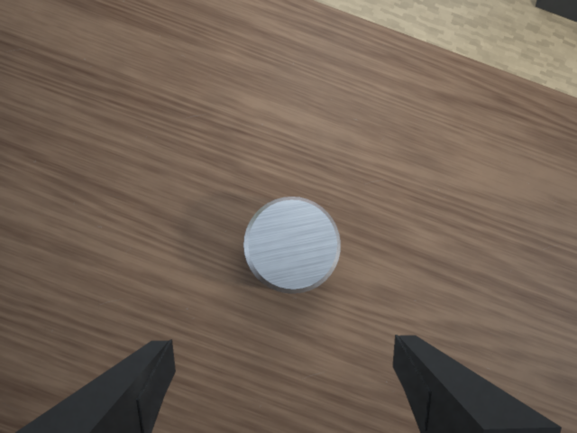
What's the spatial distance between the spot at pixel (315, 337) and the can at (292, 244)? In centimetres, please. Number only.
9.3
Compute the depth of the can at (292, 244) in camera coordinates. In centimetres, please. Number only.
26.9
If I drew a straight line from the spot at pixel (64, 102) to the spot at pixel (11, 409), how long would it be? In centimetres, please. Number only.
28.1
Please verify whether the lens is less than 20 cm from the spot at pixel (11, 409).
no
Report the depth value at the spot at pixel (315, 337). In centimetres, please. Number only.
29.0
